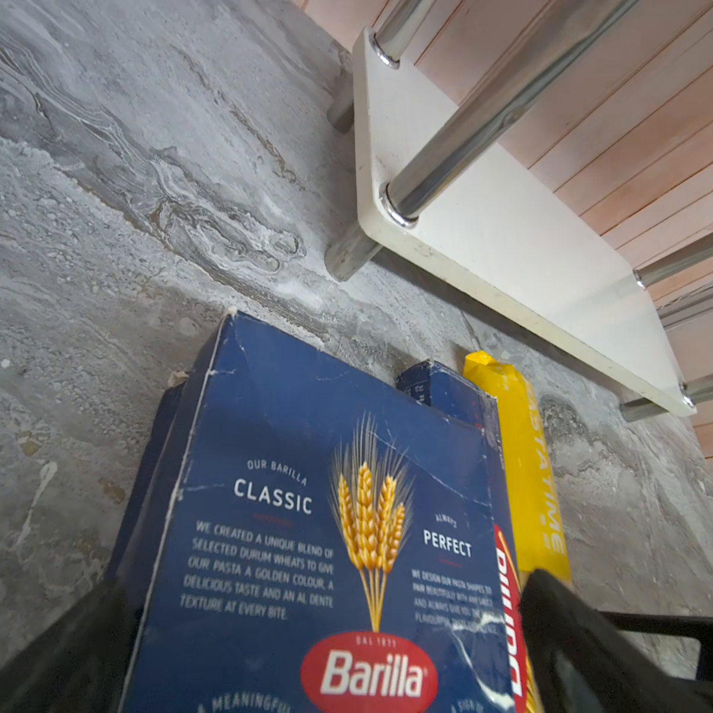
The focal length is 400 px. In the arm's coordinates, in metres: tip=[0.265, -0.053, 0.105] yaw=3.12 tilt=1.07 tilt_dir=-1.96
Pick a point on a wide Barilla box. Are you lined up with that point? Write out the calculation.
Wide Barilla box: at (310, 543)
Where the gripper would land if lowered straight down: (272, 600)
Offset right in the image: about 0.013 m
Offset up in the image: about 0.014 m
Image right, in the arm's axes = (cos(yaw), sin(yaw)) = (cos(3.12), sin(3.12)) = (-1.000, 0.022)
Image up, in the arm's axes = (-sin(yaw), cos(yaw)) = (-0.022, -1.000)
Move = offset right * image right + offset up * image up = 0.013 * (-1.000, 0.022) + 0.014 * (-0.022, -1.000) = (-0.013, -0.014) m
New position = tip + move = (0.265, -0.053) + (-0.013, -0.014) = (0.252, -0.067) m
Length of the move = sqrt((-0.013)^2 + (-0.014)^2) = 0.019 m
Lined up (within 0.02 m)? 0.019 < 0.02, so yes
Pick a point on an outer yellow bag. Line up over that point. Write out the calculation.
Outer yellow bag: at (536, 518)
Where the gripper would land if lowered straight down: (272, 600)
Offset right in the image: about 0.218 m
Offset up in the image: about 0.044 m
Image right, in the arm's axes = (cos(yaw), sin(yaw)) = (cos(3.12), sin(3.12)) = (-1.000, 0.022)
Image up, in the arm's axes = (-sin(yaw), cos(yaw)) = (-0.022, -1.000)
Move = offset right * image right + offset up * image up = 0.218 * (-1.000, 0.022) + 0.044 * (-0.022, -1.000) = (-0.219, -0.039) m
New position = tip + move = (0.265, -0.053) + (-0.219, -0.039) = (0.046, -0.092) m
Length of the move = sqrt((-0.219)^2 + (-0.039)^2) = 0.222 m
Lined up to begin with (within 0.02 m)? 0.222 >= 0.02, so no
